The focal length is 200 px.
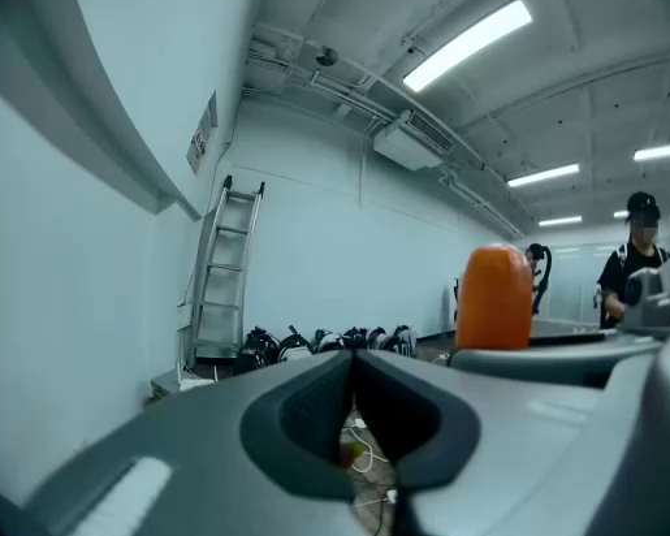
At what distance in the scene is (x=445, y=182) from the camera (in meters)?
2.704

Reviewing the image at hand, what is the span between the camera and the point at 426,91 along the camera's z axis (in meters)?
1.685

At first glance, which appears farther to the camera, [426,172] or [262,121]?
[426,172]

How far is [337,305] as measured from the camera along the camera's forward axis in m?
2.169

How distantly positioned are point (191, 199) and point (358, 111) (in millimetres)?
2024

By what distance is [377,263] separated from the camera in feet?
7.874

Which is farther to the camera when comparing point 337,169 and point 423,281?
point 423,281

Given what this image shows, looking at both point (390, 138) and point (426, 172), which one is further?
point (426, 172)

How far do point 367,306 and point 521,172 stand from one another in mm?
3953

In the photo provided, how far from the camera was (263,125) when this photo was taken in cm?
179.3

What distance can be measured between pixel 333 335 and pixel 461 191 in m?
3.007

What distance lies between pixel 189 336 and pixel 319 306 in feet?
4.242

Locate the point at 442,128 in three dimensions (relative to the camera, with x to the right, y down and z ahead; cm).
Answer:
(137.7, -179.0, 195.1)

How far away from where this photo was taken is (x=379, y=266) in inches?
94.90

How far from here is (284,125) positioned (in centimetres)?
188.6

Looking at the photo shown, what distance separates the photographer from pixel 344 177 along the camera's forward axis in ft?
7.240

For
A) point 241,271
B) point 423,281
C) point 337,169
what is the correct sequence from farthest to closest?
point 423,281 → point 337,169 → point 241,271

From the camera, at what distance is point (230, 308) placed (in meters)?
1.710

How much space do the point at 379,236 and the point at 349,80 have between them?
184.7 cm

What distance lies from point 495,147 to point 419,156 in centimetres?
162.3

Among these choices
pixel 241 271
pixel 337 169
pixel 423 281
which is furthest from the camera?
pixel 423 281

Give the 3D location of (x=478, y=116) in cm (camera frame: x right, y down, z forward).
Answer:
(189.5, -200.4, 179.4)

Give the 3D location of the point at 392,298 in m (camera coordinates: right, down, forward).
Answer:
(0.743, 0.406, 2.491)
